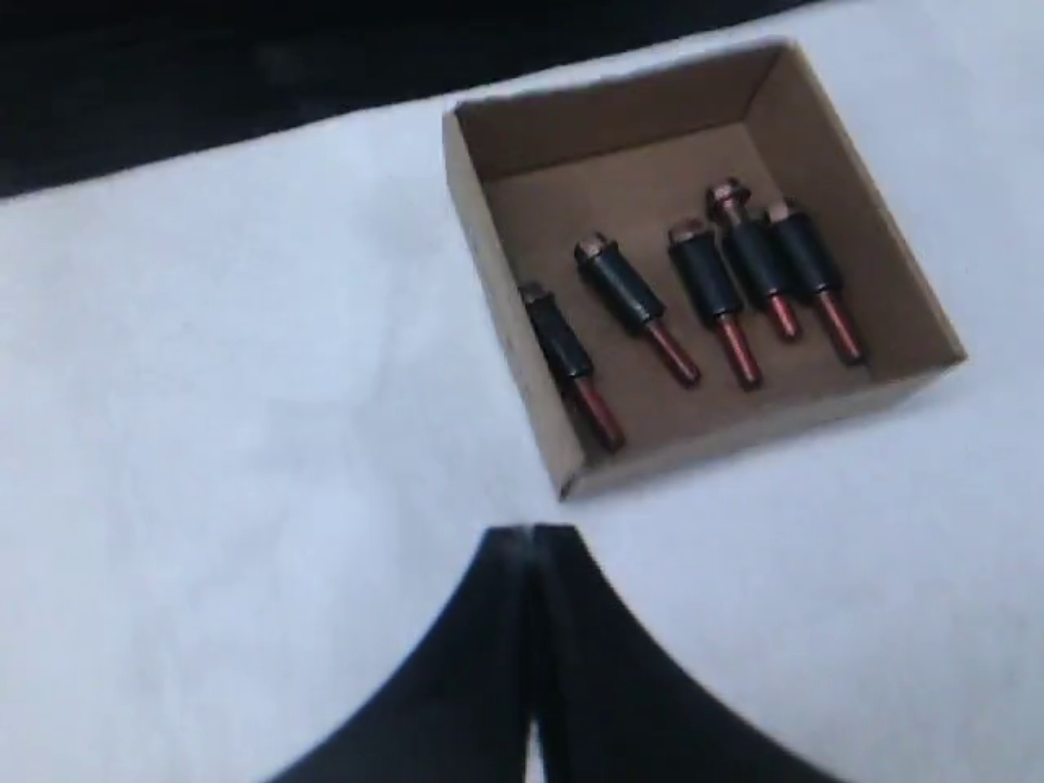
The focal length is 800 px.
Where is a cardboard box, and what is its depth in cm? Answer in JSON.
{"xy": [638, 178], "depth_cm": 35.7}
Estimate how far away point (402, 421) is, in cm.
31.0
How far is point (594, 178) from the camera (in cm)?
35.5
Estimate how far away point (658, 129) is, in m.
0.358
